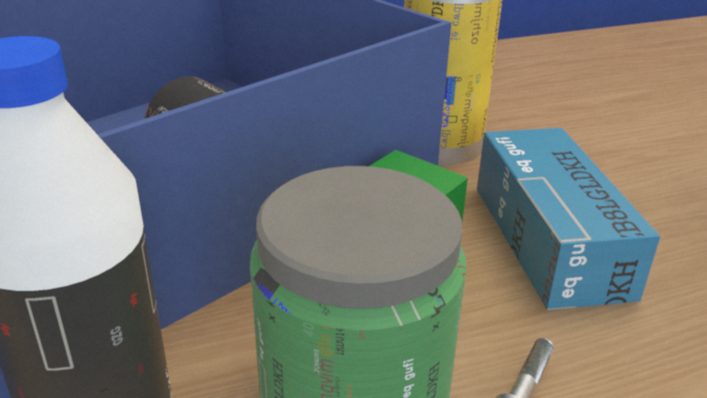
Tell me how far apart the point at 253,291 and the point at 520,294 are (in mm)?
195

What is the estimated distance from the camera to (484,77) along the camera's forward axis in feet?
1.676

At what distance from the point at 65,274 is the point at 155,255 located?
11.6cm

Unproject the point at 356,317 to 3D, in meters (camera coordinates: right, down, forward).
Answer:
(0.001, 0.041, 0.245)

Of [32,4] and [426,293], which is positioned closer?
[426,293]

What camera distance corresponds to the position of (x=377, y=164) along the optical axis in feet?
1.403

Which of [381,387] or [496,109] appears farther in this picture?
[496,109]

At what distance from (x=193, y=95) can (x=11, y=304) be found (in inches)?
10.16

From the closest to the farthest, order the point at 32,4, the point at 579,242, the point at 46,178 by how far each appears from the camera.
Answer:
the point at 46,178
the point at 579,242
the point at 32,4

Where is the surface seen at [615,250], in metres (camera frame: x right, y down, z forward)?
(0.142, 0.028, 0.381)

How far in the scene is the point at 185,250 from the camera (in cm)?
36.8

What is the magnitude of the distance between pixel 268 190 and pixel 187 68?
280mm

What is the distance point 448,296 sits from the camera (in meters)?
0.258

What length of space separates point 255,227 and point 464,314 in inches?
5.02

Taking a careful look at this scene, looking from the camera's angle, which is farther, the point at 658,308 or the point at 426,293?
the point at 658,308

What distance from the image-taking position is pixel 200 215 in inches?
14.41

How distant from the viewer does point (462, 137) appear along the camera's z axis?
0.527 m

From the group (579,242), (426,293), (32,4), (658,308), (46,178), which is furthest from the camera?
(32,4)

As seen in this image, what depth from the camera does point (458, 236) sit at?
0.855 feet

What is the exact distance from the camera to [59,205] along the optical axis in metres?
0.232

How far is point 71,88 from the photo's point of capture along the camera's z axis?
0.560m

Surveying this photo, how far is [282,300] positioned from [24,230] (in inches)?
3.51

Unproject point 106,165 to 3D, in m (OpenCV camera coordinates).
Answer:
(-0.087, -0.012, 0.247)
